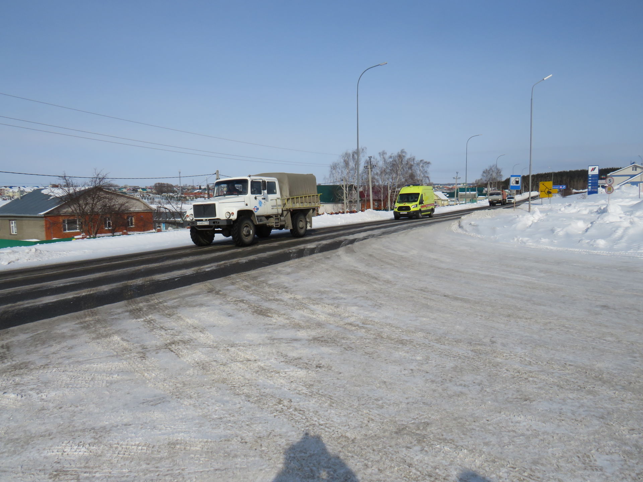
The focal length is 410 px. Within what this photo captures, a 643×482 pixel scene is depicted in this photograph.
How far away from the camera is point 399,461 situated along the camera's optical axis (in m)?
2.67

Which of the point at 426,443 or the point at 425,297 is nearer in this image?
the point at 426,443

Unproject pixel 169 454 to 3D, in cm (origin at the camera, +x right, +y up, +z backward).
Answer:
(-103, -145, -279)

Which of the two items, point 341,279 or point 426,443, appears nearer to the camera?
point 426,443

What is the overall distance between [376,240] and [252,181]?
17.9 ft

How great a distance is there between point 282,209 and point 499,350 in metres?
13.6

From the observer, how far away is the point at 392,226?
955 inches

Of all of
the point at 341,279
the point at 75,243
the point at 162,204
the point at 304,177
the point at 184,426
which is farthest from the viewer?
the point at 162,204

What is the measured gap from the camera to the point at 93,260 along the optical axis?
13344mm

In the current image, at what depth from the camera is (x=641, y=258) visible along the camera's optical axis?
10.8 m

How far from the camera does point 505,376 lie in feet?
12.8

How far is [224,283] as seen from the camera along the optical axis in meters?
8.73

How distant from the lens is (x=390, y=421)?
3.14 m

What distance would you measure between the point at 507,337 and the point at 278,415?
3.13 meters

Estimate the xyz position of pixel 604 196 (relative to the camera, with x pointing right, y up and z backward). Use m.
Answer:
(27.57, 4.29, -39.94)

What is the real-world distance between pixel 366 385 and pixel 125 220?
5405 centimetres

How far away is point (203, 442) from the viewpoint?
2.90 metres

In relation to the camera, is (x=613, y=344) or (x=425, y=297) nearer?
(x=613, y=344)

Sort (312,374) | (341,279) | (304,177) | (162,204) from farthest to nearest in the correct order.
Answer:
(162,204)
(304,177)
(341,279)
(312,374)

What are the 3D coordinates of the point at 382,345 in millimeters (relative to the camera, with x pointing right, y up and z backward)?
(711, -1224, -4797)

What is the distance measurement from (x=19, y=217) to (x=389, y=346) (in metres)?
60.4

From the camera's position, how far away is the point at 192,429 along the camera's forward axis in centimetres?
306

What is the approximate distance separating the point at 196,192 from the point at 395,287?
51.4 metres
